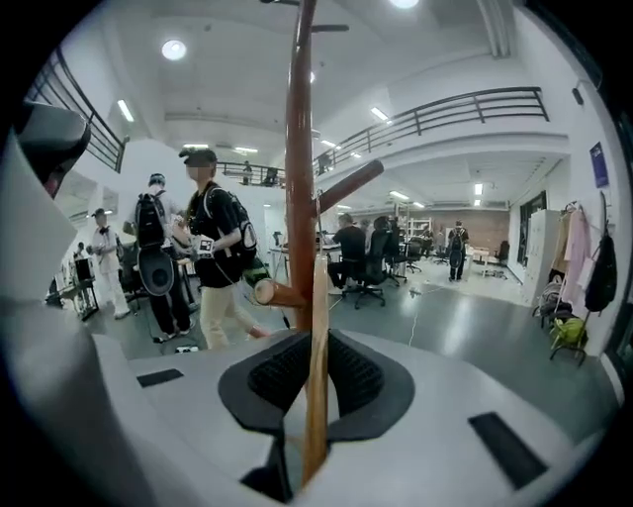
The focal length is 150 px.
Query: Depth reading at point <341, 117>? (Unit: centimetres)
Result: 386 cm
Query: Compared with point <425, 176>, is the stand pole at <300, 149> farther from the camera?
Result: nope
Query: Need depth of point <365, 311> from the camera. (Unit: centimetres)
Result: 200 cm
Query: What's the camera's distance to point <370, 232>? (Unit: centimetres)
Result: 191 cm
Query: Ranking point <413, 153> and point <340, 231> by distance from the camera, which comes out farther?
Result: point <413, 153>
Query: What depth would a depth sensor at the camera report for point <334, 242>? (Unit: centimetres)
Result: 226 cm
